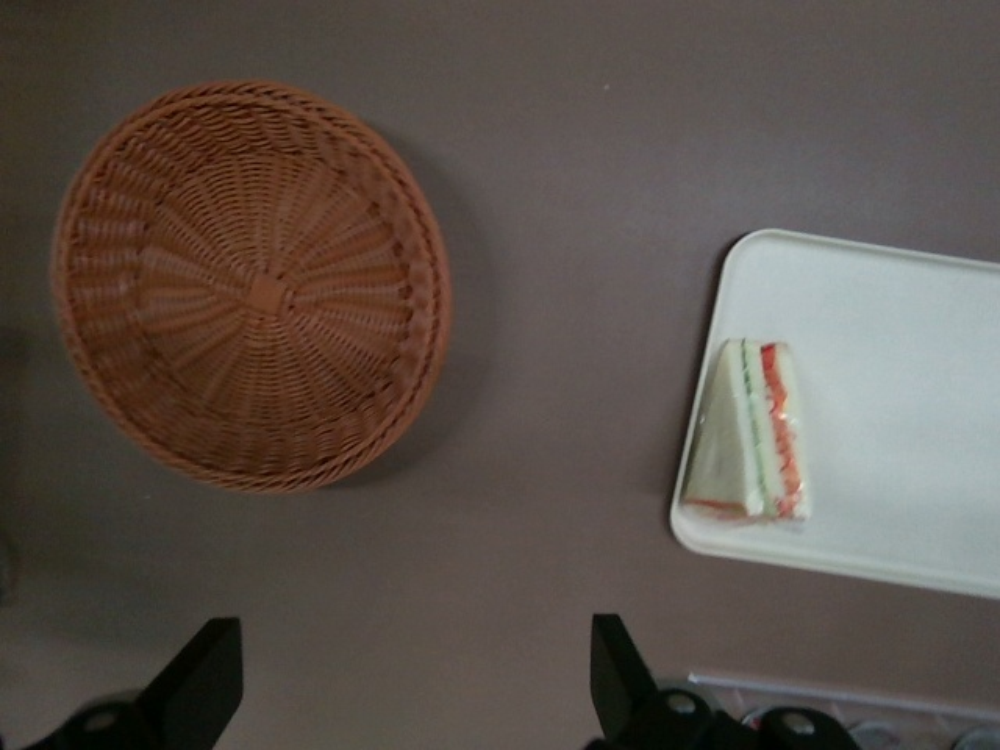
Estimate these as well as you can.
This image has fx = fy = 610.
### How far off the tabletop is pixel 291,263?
It's 19 millimeters up.

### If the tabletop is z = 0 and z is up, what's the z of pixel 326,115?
It's 56 millimeters up.

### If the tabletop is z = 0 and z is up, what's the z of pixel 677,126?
Its height is 0 millimeters.

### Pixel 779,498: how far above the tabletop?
Its height is 99 millimeters.

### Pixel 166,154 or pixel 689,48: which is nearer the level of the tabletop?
Pixel 689,48 is lower.

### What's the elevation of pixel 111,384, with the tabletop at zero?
Its height is 45 millimeters.

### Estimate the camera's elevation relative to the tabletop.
The camera is at 487 millimeters.

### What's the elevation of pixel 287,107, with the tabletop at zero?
It's 59 millimeters up.

